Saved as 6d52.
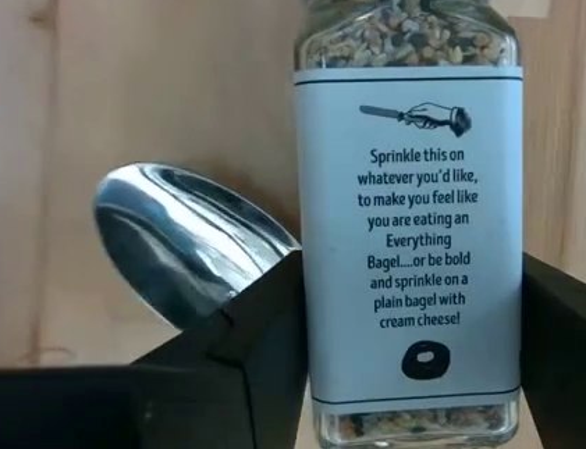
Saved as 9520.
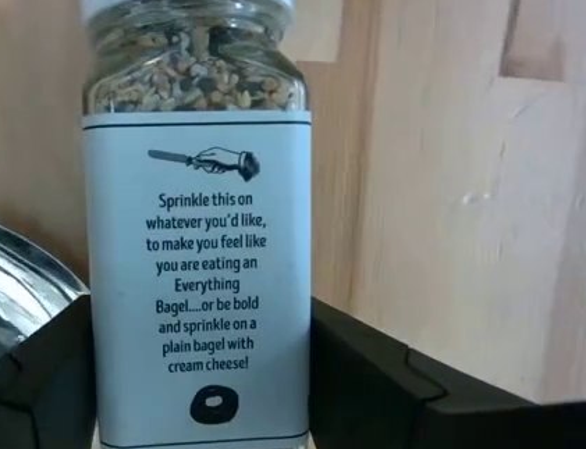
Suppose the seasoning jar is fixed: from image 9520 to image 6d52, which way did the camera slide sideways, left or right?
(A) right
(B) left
B
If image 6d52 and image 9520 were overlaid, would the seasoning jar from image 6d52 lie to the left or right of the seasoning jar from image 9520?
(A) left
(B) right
B
